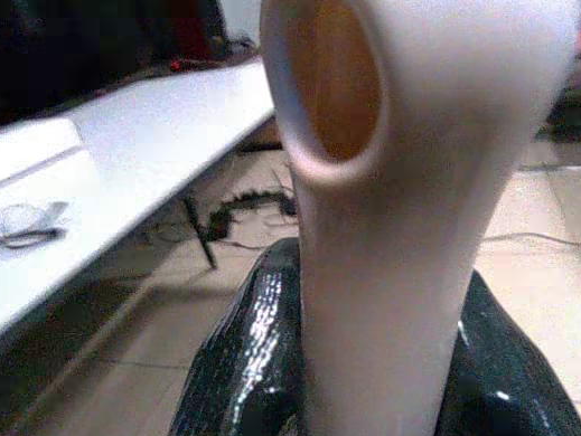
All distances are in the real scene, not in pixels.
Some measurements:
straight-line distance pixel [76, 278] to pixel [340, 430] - 41.0 cm.
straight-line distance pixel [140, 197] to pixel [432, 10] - 51.6 cm.
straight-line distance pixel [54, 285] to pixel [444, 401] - 40.5 cm.
